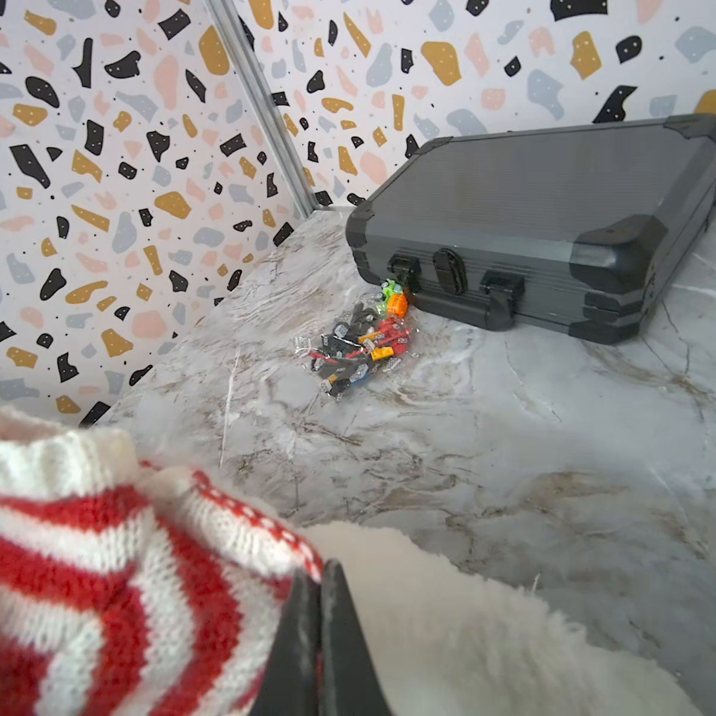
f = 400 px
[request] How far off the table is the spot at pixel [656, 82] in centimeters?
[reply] about 11.3 centimeters
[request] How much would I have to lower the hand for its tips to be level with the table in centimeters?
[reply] about 23.0 centimeters
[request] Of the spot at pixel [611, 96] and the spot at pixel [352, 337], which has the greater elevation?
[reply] the spot at pixel [611, 96]
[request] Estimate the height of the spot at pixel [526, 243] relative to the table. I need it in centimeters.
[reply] about 9.5 centimeters
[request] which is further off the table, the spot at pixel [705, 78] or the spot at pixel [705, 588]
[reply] the spot at pixel [705, 78]
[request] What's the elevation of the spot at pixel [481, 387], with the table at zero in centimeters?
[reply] about 0.0 centimeters
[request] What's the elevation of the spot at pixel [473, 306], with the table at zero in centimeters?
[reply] about 2.7 centimeters
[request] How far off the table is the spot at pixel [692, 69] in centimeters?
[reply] about 11.9 centimeters
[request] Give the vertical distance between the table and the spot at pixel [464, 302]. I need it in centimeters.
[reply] about 2.7 centimeters
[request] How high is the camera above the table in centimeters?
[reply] about 32.1 centimeters
